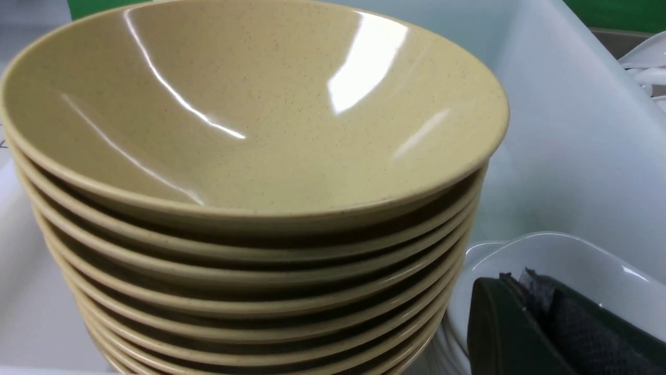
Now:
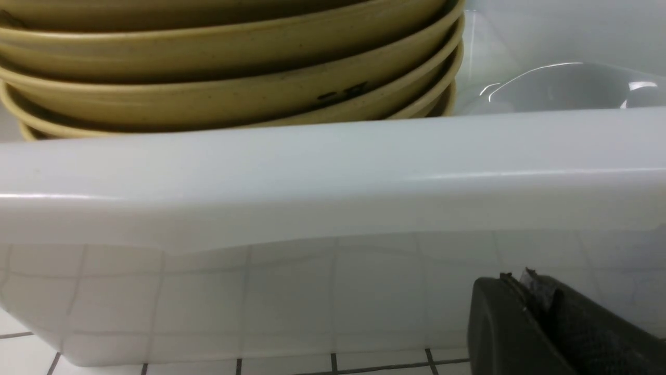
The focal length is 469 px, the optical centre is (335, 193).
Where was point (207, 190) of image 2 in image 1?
out of view
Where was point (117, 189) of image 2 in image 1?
out of view
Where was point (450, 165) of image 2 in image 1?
out of view
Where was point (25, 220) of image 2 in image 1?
out of view
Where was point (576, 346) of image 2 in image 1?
on the gripper
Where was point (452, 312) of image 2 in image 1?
out of view
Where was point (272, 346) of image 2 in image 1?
out of view
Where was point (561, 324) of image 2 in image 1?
on the gripper
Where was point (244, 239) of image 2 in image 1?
out of view
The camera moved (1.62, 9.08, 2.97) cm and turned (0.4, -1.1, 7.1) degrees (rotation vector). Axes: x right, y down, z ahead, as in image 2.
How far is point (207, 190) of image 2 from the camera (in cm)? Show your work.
Same point in image 1: out of view, so can't triangulate
Depth by eye ≈ 12.1 cm
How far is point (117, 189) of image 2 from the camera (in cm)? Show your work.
Same point in image 1: out of view, so can't triangulate
Depth by eye ≈ 12.2 cm
